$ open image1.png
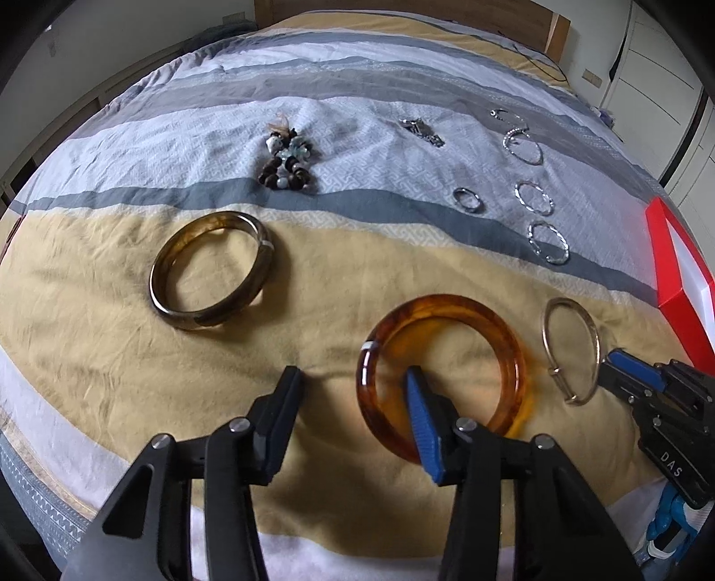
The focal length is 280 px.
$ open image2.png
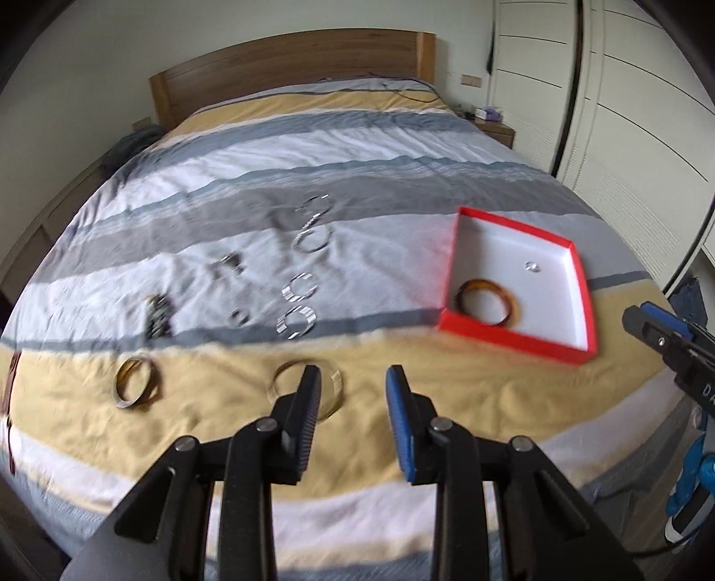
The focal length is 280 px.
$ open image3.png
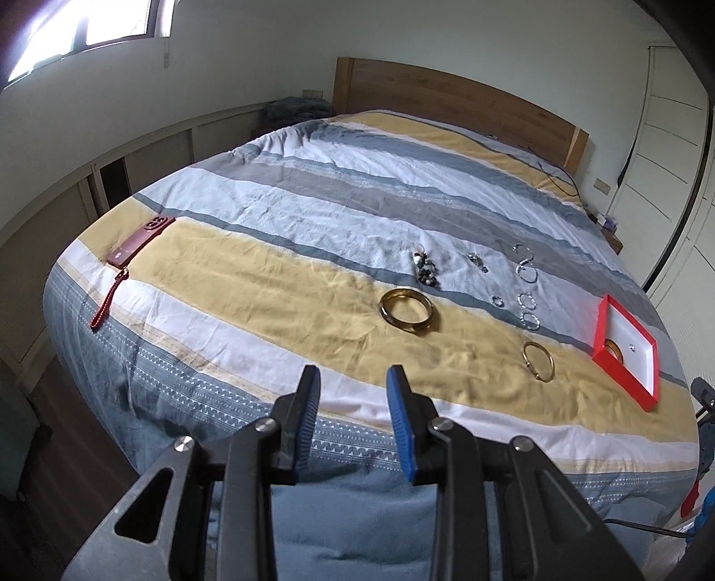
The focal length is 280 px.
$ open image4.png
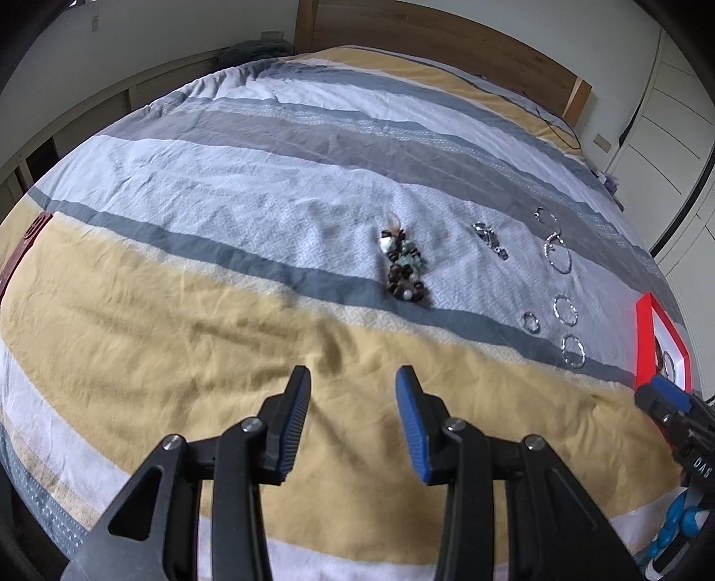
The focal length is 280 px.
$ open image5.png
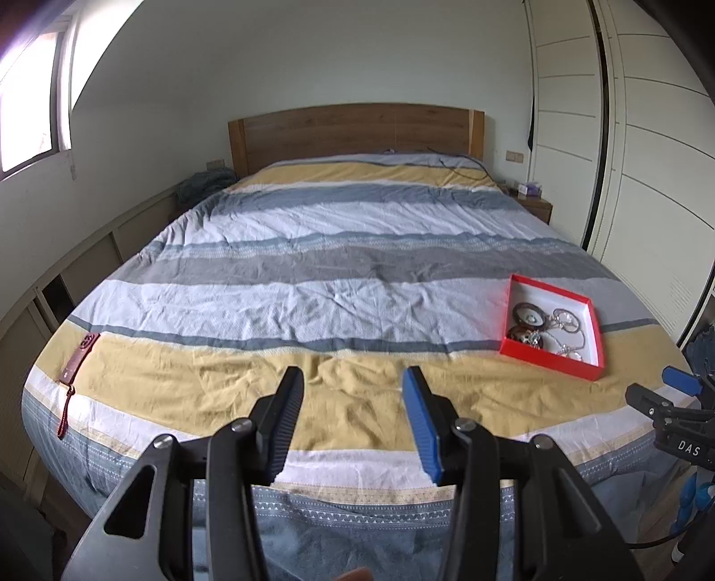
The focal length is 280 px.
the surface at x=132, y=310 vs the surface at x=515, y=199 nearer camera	the surface at x=132, y=310
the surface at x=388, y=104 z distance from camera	1.519 m
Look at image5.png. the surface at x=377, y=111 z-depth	1.550 m
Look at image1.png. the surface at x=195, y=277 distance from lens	0.132 m
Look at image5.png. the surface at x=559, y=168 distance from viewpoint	1.359 m
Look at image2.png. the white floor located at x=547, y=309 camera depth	0.306 m
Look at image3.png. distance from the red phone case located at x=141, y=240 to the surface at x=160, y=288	0.180 m
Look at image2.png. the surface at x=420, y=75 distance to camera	1.287 m
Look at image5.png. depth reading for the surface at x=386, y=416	0.324 m
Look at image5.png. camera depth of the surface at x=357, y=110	1.552 m
